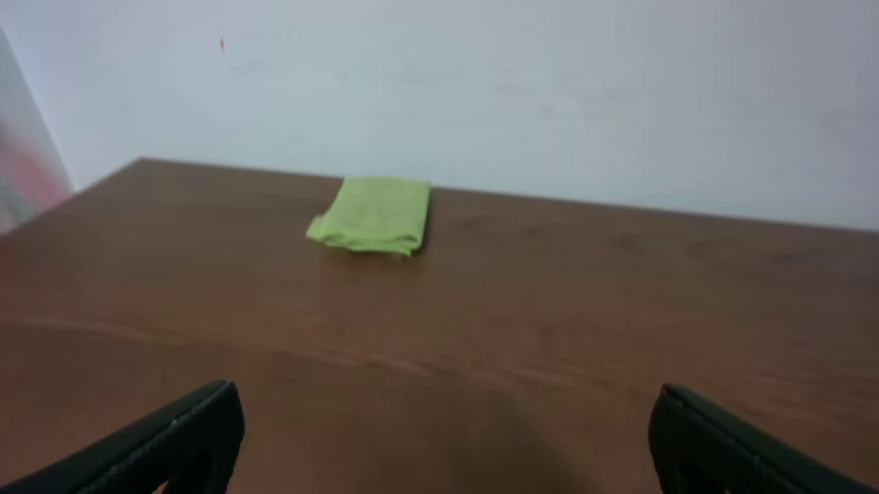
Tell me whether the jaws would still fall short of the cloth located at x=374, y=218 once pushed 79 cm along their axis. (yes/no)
No.
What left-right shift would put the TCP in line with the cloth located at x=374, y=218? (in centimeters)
Left: 8.2 cm.
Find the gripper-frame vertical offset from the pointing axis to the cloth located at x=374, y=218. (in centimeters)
Down: 12.9 cm.
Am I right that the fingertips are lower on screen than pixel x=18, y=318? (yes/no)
Yes.
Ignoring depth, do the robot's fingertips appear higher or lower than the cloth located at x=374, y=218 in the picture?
Lower.
